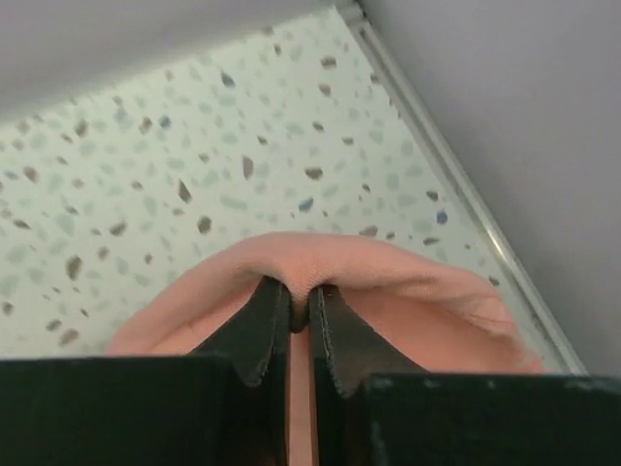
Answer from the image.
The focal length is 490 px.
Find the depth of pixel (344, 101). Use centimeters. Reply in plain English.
About 56.5 centimeters.

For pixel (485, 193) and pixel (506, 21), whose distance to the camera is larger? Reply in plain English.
Looks like pixel (485, 193).

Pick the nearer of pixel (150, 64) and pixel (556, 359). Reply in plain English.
Looks like pixel (556, 359).

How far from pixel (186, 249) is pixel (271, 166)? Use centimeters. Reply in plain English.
It's about 12.9 centimeters.

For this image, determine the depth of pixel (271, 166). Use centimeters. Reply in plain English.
53.8 centimeters from the camera.

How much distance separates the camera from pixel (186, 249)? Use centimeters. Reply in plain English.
50.7 centimeters or so.

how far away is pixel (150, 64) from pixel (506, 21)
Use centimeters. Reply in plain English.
Roughly 39.7 centimeters in a straight line.

